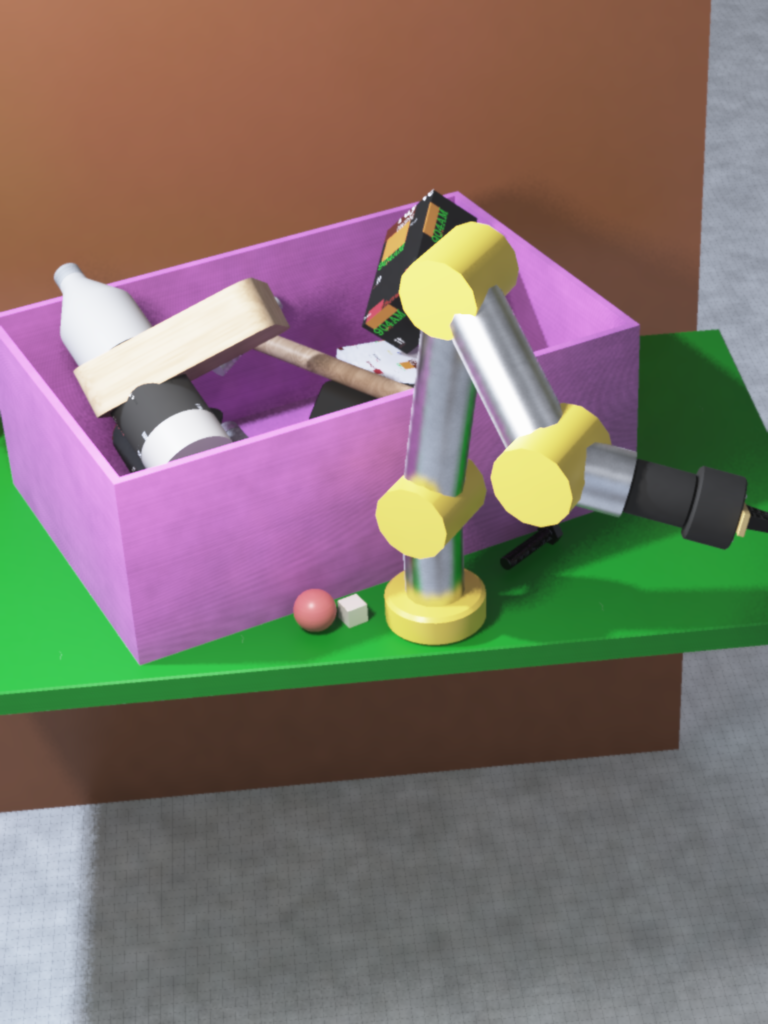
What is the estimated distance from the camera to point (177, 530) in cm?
202.6

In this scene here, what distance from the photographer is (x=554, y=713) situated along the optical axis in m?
3.157

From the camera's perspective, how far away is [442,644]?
2.089m

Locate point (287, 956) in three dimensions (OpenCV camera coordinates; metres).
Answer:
(-0.136, 0.628, 2.888)

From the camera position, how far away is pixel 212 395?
244.6cm

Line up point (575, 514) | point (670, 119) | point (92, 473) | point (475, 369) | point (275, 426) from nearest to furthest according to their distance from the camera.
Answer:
point (475, 369)
point (92, 473)
point (575, 514)
point (275, 426)
point (670, 119)

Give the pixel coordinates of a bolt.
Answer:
(532, 545)

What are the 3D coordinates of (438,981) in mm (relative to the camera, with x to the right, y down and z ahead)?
(76, 651, 2835)

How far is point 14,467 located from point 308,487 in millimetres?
447

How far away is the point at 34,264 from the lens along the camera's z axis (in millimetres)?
2664

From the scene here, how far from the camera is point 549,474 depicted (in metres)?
1.790

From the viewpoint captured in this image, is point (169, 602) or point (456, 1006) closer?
point (169, 602)

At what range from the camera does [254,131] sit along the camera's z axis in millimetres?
2589

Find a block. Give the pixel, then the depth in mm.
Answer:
[352,610], 2112 mm

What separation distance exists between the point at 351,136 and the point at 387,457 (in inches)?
25.79

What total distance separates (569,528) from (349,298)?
16.86 inches

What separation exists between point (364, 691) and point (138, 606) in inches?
42.86

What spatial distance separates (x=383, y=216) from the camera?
2.437 metres

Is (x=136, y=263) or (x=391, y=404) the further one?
(x=136, y=263)
